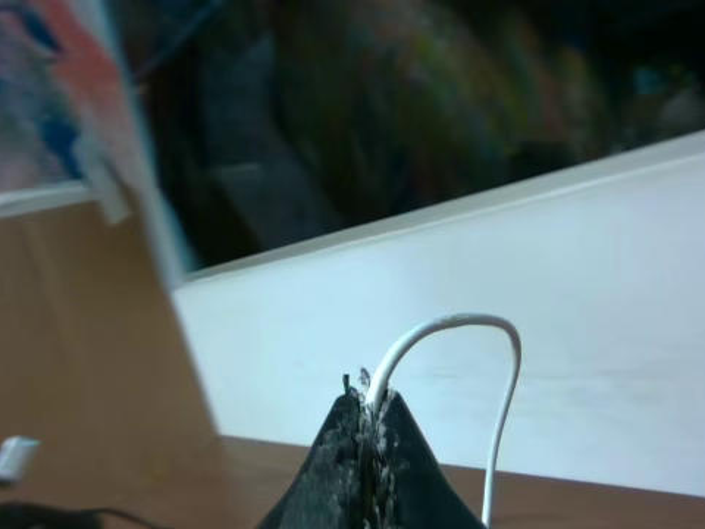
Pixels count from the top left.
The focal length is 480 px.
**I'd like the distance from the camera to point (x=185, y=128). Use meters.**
0.996 meters

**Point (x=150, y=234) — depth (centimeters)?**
105.4 centimeters

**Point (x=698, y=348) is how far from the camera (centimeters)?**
47.5 centimeters

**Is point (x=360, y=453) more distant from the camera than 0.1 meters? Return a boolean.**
false

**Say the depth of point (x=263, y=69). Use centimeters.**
83.5 centimeters

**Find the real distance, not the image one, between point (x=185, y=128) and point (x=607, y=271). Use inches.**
33.2 inches

